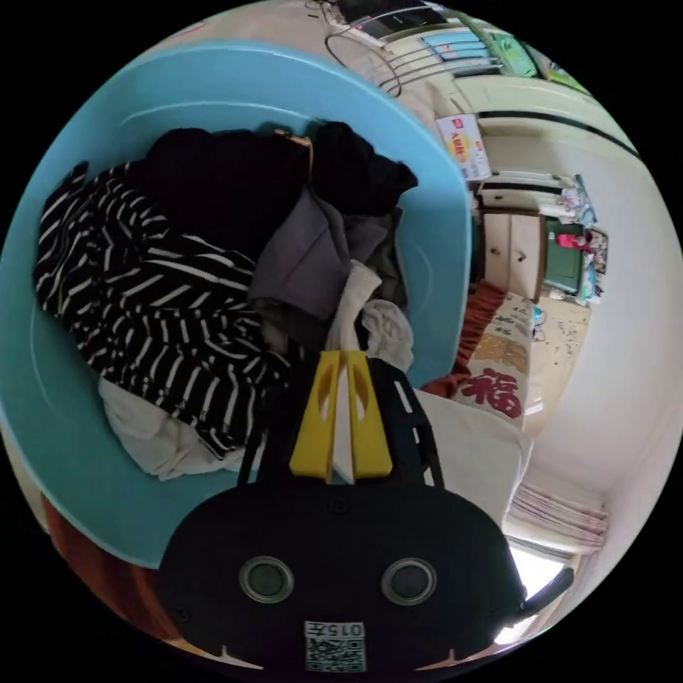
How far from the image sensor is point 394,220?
33.1 centimetres
